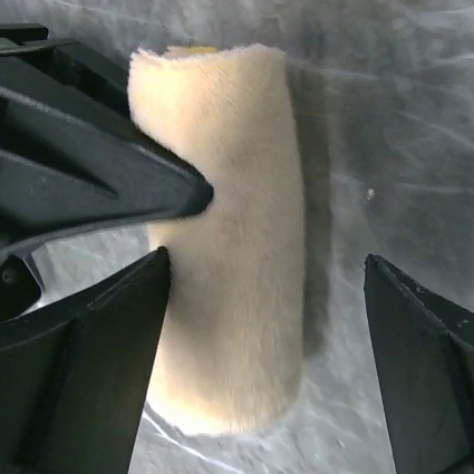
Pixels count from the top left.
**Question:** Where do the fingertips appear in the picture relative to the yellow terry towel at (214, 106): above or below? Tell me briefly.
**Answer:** The fingertips appear below the yellow terry towel at (214, 106) in the picture.

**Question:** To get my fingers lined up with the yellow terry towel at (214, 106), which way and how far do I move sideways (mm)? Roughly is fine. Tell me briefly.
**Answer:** From here, 15 mm to the left.

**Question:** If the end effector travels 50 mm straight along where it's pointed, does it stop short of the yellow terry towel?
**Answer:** No.

